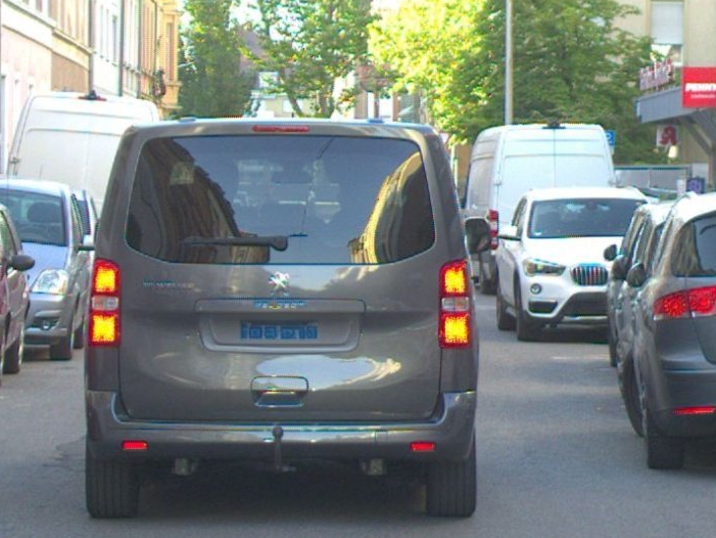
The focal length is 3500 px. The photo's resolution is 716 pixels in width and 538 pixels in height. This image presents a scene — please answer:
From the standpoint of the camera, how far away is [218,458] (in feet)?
50.9

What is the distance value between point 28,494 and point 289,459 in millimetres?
3040

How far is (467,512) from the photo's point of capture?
1577cm

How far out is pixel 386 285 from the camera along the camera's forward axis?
51.5 ft

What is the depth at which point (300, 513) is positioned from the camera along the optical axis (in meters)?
17.0

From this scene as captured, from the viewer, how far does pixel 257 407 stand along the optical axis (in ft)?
51.4

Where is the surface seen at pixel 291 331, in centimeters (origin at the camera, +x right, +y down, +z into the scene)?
(-30, 28, 1562)

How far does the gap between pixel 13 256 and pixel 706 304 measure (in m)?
9.74

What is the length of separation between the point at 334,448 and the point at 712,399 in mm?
4301

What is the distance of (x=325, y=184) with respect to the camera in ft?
51.9

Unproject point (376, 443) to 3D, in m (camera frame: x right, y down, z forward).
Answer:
(0.08, 0.77, 15.58)

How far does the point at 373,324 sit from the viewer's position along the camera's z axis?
15683mm

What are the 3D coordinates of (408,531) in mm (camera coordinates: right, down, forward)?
(233, 1209, 16270)

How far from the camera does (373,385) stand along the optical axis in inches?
617

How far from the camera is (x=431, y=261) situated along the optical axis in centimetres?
1564

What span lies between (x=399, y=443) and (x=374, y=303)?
63 cm
